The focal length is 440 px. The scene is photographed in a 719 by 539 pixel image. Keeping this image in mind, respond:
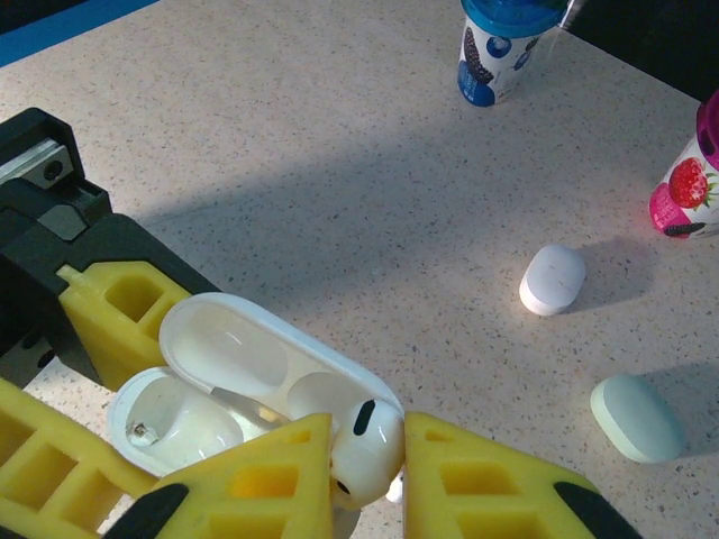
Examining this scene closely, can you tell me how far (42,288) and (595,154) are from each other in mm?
477

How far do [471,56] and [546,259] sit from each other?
222mm

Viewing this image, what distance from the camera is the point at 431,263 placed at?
14.57 inches

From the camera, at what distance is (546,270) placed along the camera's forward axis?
1.114ft

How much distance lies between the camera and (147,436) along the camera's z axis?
0.092 metres

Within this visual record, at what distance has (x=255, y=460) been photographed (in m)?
0.071

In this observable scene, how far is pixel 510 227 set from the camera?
391mm

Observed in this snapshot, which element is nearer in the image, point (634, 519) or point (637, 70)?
point (634, 519)

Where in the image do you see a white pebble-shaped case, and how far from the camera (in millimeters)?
(553, 279), 335 millimeters

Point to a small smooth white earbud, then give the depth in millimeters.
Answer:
(371, 432), 86 millimeters

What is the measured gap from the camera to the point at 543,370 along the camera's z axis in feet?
1.073

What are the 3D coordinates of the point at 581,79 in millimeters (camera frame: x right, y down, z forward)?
(251, -223, 497)

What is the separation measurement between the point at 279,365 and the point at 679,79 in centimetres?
59.8

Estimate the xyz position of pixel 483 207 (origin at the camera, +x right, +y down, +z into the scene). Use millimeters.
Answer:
(112, -61, 401)

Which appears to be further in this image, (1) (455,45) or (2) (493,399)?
(1) (455,45)

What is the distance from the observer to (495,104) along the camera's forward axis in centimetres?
47.0

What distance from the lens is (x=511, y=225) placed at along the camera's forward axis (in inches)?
15.44

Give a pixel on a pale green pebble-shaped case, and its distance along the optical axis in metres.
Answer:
(637, 418), 0.286 metres

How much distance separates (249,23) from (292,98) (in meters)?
0.147

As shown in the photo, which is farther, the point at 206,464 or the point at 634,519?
the point at 634,519
